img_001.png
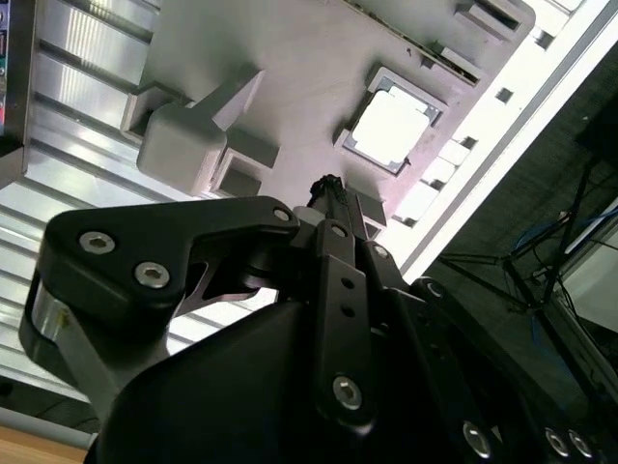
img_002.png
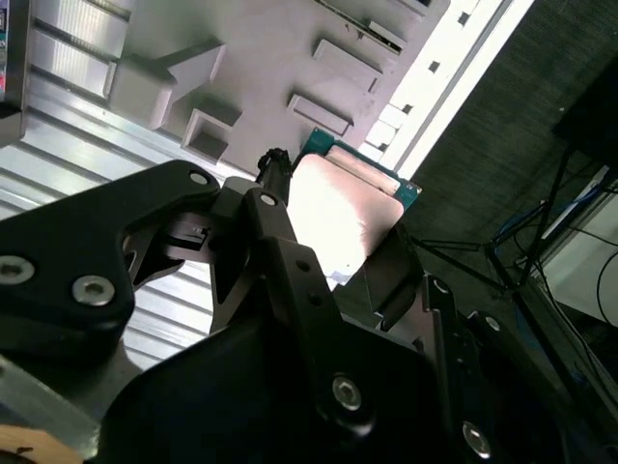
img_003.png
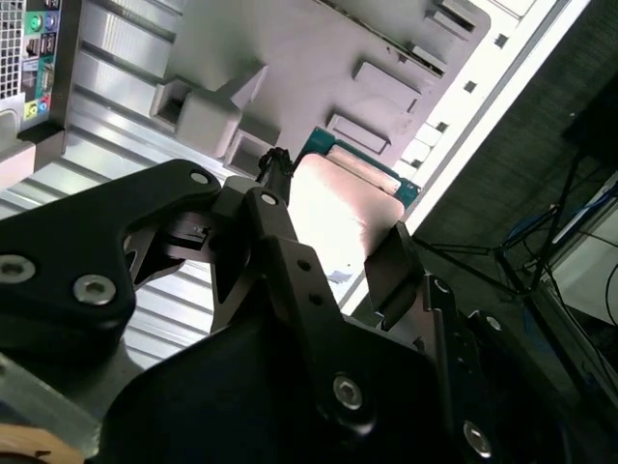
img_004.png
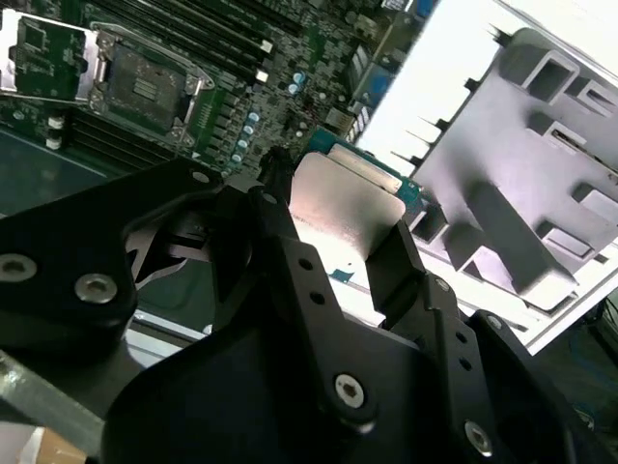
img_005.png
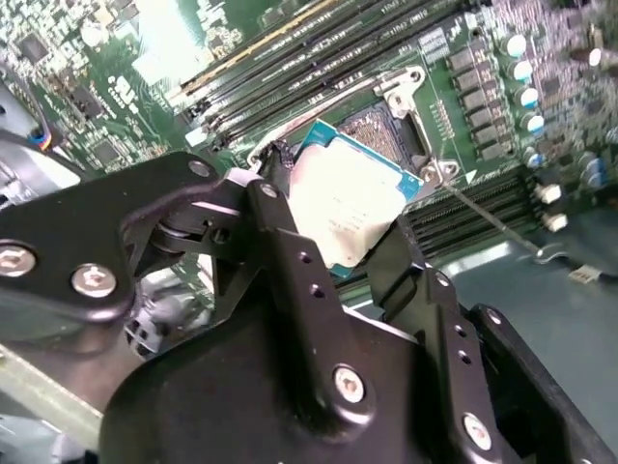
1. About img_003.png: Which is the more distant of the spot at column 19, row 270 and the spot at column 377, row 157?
the spot at column 377, row 157
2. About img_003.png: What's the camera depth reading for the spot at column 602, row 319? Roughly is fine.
roughly 1367 mm
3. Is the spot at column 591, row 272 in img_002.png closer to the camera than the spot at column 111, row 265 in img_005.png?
no
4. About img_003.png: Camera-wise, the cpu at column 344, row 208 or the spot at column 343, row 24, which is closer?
the cpu at column 344, row 208
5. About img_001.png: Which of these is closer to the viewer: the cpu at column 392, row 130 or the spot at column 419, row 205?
the cpu at column 392, row 130
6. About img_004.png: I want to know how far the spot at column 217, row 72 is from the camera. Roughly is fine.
roughly 310 mm
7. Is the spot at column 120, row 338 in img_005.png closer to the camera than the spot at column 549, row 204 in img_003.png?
yes
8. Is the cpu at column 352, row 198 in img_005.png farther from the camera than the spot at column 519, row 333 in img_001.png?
no
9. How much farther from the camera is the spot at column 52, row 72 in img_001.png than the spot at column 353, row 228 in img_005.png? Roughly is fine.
127 mm
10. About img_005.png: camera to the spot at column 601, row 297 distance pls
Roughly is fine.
roughly 186 mm
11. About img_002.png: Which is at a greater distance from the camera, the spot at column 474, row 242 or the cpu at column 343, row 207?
the spot at column 474, row 242
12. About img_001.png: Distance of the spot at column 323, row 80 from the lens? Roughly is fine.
roughly 267 mm
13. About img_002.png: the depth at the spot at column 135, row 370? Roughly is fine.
roughly 67 mm
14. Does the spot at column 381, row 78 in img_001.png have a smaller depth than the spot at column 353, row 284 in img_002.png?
yes
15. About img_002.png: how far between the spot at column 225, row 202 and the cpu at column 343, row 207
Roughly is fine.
roughly 49 mm
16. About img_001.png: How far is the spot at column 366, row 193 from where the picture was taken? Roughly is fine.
roughly 311 mm
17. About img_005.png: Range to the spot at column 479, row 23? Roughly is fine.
roughly 176 mm
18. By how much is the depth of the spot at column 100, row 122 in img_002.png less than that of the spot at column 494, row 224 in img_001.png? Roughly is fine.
913 mm
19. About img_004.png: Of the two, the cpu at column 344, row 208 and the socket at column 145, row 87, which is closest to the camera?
the cpu
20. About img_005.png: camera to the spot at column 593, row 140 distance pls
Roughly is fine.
roughly 203 mm
